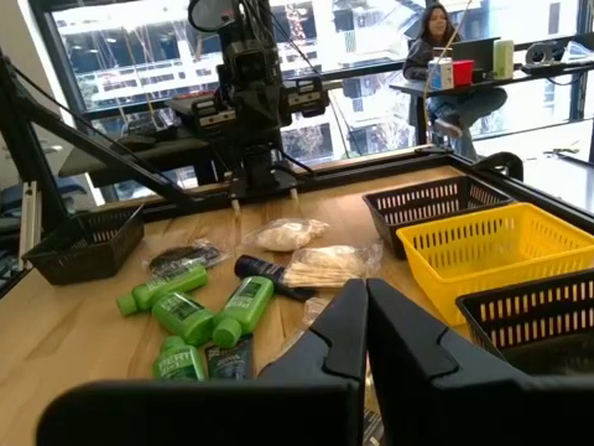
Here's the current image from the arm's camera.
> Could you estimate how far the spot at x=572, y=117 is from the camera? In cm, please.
366.6
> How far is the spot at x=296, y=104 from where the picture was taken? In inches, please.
22.8
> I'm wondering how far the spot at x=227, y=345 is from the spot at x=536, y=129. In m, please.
4.295
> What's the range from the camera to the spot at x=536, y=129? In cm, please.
374.4
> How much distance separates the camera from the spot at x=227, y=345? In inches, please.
13.9
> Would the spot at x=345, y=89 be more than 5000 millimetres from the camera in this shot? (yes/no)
no
